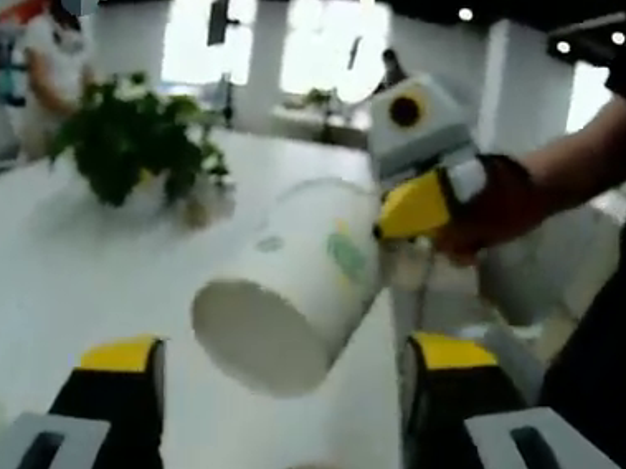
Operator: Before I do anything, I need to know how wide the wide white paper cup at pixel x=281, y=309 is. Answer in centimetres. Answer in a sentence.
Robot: Measured across, the wide white paper cup at pixel x=281, y=309 comes to 4.8 cm.
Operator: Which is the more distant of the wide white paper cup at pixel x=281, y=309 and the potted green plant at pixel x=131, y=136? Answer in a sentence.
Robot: Looking at the wide white paper cup at pixel x=281, y=309 and the potted green plant at pixel x=131, y=136, the one further back is the potted green plant.
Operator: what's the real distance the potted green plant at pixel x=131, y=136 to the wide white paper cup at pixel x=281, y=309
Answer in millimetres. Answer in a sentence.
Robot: The straight-line distance between the potted green plant at pixel x=131, y=136 and the wide white paper cup at pixel x=281, y=309 is 631 mm.
